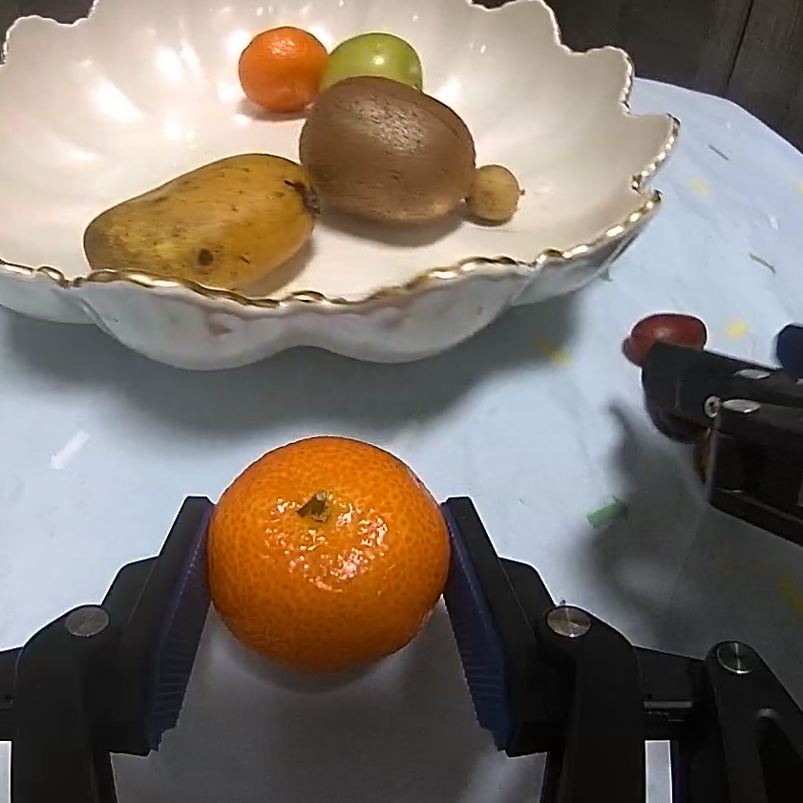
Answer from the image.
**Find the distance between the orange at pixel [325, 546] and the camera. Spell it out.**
four inches

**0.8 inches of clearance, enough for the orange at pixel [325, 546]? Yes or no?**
no

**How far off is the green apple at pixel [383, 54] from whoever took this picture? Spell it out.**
nine inches

